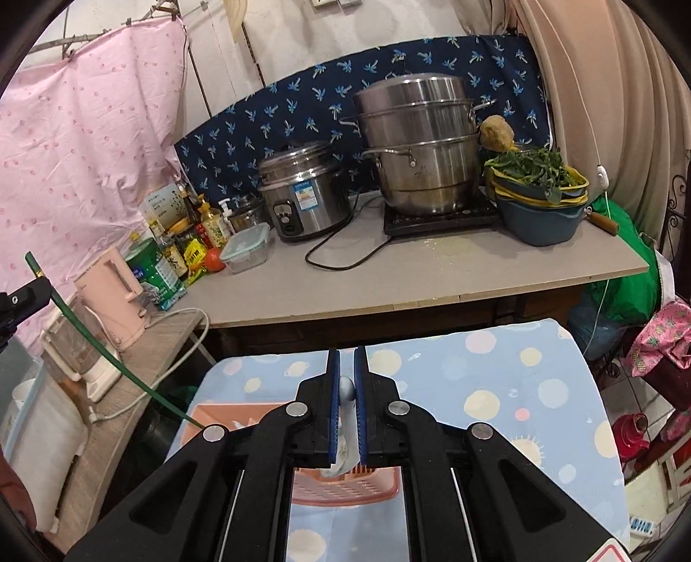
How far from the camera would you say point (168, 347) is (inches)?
18.8
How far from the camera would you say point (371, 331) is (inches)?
22.8
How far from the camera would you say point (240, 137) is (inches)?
33.2
